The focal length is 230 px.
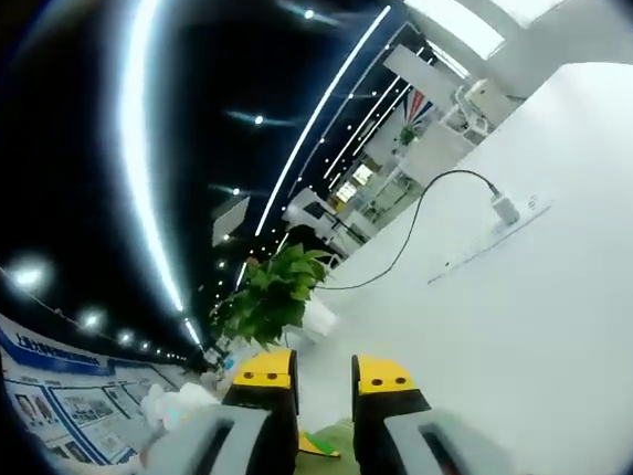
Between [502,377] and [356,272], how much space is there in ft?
2.903

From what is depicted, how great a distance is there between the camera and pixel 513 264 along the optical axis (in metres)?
0.235

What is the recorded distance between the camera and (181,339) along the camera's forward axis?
485.1 centimetres

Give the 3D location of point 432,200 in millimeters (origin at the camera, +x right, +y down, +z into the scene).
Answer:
(431, -142, 791)

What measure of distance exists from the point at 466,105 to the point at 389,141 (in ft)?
9.521

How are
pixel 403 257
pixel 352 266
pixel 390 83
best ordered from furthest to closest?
pixel 390 83 → pixel 352 266 → pixel 403 257

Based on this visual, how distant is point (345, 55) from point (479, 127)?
8.565ft

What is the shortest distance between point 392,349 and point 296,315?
1.112 ft

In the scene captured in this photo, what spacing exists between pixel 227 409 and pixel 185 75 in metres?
2.583

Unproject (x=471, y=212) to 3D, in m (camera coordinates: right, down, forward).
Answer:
(0.355, -0.060, 0.453)

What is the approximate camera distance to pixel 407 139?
344.3 cm

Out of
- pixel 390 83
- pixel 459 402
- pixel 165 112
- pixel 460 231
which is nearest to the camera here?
pixel 459 402

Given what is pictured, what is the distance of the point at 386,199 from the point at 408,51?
3445mm

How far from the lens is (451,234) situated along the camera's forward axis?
0.476 m

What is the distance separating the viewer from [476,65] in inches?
98.32

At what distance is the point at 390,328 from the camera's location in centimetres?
42.4

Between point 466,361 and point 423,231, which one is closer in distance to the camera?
point 466,361

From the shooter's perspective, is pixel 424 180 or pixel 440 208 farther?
pixel 424 180

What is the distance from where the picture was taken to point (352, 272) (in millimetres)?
1077

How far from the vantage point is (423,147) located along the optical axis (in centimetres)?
122.2

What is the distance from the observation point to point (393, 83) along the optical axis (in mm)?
4479

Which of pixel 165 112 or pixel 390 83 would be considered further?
pixel 390 83

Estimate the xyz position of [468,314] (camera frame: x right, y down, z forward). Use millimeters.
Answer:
(208, 106, 259)
